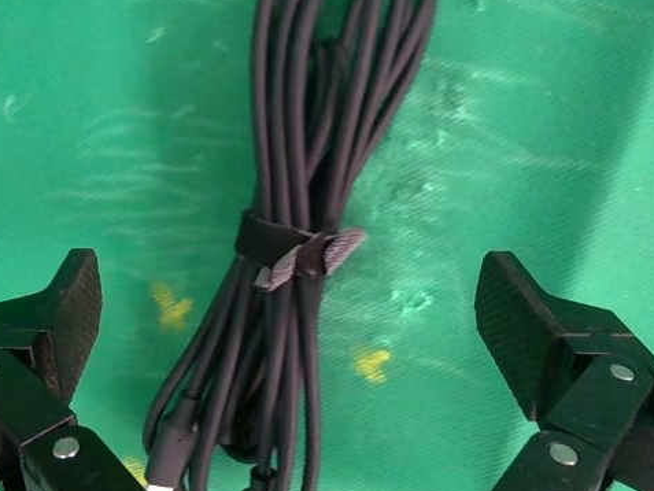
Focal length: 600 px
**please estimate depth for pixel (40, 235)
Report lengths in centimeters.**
18 cm

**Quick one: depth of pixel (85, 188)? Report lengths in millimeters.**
172 mm

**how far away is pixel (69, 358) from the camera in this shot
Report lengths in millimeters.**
124 mm

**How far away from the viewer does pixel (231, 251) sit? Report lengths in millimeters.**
179 mm

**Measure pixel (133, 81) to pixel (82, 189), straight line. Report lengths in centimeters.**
4 cm

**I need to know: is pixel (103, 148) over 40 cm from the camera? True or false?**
False

